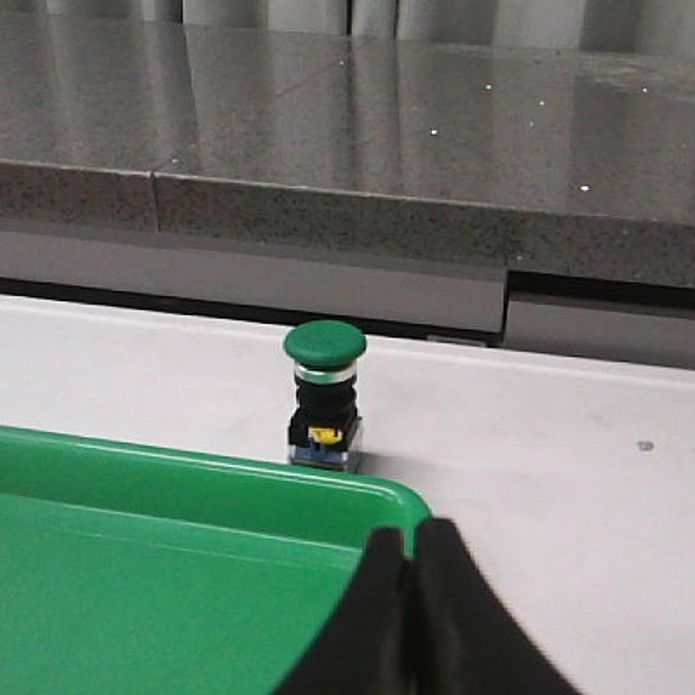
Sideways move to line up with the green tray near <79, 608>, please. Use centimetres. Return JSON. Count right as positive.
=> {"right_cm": -13.4}
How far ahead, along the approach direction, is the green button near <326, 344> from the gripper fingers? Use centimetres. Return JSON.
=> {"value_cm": 27.1}
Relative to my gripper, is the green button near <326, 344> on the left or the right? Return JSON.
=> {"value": "left"}
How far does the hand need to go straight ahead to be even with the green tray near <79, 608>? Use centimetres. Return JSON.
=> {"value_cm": 18.8}
